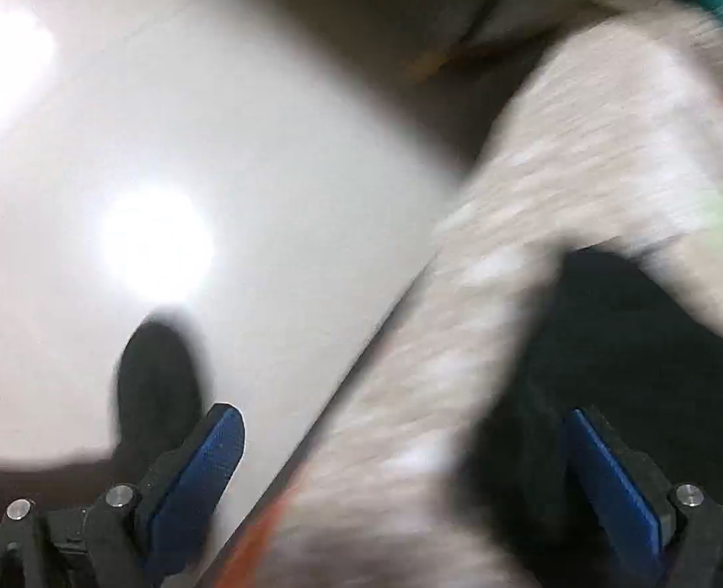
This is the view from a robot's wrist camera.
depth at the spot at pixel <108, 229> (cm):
42.3
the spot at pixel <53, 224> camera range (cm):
39.6
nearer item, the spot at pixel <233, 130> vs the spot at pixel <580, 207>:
spot at pixel <580, 207>
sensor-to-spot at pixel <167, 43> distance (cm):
48.5
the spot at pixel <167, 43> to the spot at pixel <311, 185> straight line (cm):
32.9
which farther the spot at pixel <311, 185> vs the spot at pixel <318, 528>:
spot at pixel <311, 185>
